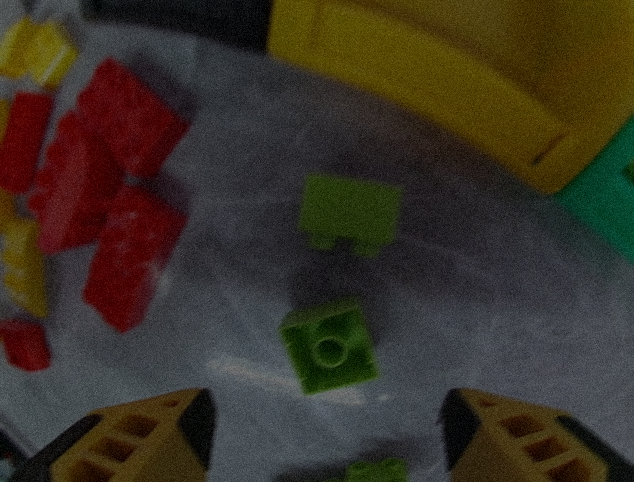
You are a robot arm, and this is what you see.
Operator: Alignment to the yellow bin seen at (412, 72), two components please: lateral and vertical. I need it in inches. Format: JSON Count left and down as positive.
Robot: {"left_in": -1, "down_in": -4}
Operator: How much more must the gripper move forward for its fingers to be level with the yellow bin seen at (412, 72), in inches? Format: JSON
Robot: {"answer_in": 2}
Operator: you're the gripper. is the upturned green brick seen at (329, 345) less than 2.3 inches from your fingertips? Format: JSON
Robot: {"answer": true}
